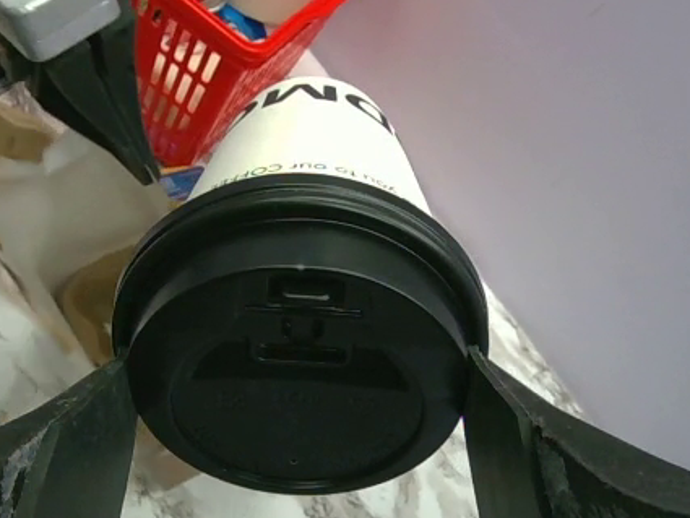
**Question:** how wide would u say the black lid @ x=299, y=314 is
[centimetres] Tell me briefly.
**Answer:** The true width of the black lid @ x=299, y=314 is 8.3 cm.

